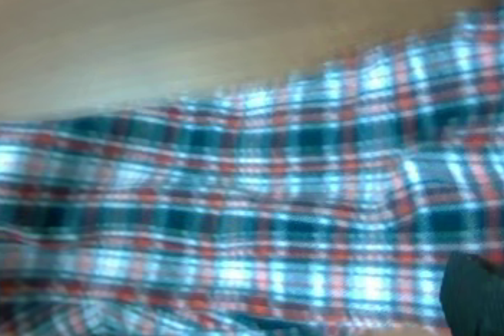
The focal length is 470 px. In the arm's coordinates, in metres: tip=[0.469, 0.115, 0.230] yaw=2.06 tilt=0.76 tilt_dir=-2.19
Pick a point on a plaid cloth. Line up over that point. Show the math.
Plaid cloth: pixel (229, 226)
Spot straight below the gripper: (370, 232)
Error right in the image ≈ -0.104 m
Error up in the image ≈ 0.003 m
Image right, in the arm's axes = (cos(yaw), sin(yaw)) = (cos(2.06), sin(2.06)) = (-0.470, 0.883)
Image up, in the arm's axes = (-sin(yaw), cos(yaw)) = (-0.883, -0.470)
Move = error right · image right + error up · image up = -0.104 · (-0.470, 0.883) + 0.003 · (-0.883, -0.470) = (0.046, -0.093) m
Target = tip + move = (0.469, 0.115) + (0.046, -0.093) = (0.515, 0.022) m
Length of the move = √(0.046² + (-0.093)²) = 0.104 m
Lined up already (within 0.02 m)? 0.104 ≥ 0.02, so no
